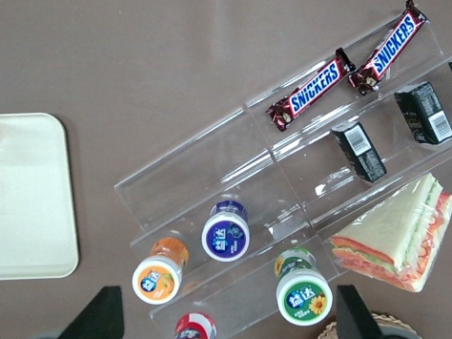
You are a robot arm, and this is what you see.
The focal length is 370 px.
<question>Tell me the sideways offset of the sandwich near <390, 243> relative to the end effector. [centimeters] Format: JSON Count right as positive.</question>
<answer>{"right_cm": 13.9}</answer>
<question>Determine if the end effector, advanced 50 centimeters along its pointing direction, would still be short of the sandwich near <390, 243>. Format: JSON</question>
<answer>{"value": false}</answer>
